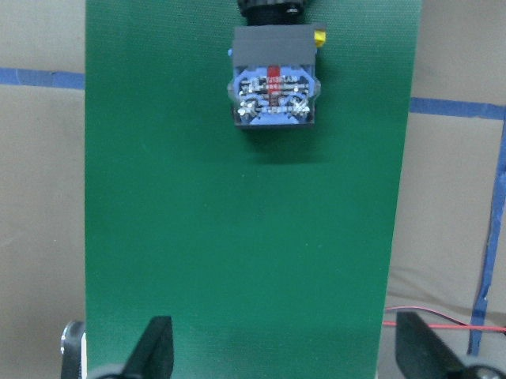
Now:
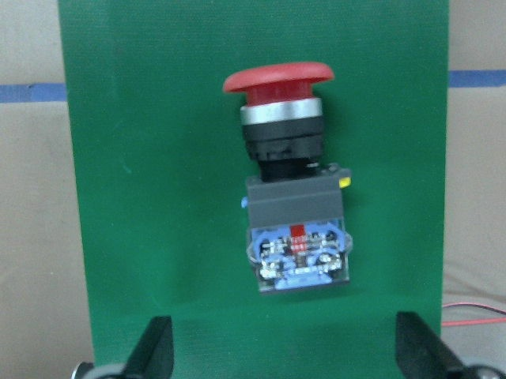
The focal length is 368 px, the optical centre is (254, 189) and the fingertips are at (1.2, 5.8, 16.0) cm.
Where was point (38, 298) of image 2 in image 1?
[40, 261]
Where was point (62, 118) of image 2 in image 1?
[79, 104]
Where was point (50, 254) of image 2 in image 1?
[55, 224]
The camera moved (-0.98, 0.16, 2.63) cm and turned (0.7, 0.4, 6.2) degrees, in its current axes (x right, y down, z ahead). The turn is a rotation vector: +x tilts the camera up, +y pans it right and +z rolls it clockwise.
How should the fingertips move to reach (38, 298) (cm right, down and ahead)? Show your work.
Same point in image 1: (40, 261)
Lens distortion: small
Corrected for the turn = (40, 261) rotated by (-0.7, -0.4, -6.2) degrees = (45, 289)
Parallax in y = 289 - 298 = -9 px, too small to triangulate
Depth by eye ≈ 22.5 cm
Right of the camera = (x - centre x) × depth / focal length = (38 - 254) × 22.5 / 368 = -13.2 cm
Down from the camera = (y - centre y) × depth / focal length = (298 - 189) × 22.5 / 368 = 6.7 cm
Offset = (right, down, depth) - fingertips = (-13.2, 6.7, 22.5) - (1.2, 5.8, 16.0) = (-14.4, 0.9, 6.5) cm
Between the fingers? no
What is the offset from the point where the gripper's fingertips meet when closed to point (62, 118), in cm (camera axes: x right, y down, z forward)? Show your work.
Same point in image 1: (79, 104)
Lens distortion: small
Corrected for the turn = (79, 104) rotated by (-0.7, -0.4, -6.2) degrees = (68, 128)
Parallax in y = 128 - 118 = 10 px
Pixels from centre = 128 - 189 = -61 px
Depth = (focal length × move down - pixels from centre × move ahead) / parallax = (368 × 0.16 - (-61) × 2.63) / 10 = (58.88 - (-160.43)) / 10 = 219.31 / 10 = 21.9 cm
Right of the camera = (x - centre x) × depth / focal length = (62 - 254) × 21.9 / 368 = -11.4 cm
Down from the camera = (y - centre y) × depth / focal length = (118 - 189) × 21.9 / 368 = -4.2 cm
Offset = (right, down, depth) - fingertips = (-11.4, -4.2, 21.9) - (1.2, 5.8, 16.0) = (-12.6, -10.0, 5.9) cm
Between the fingers? no
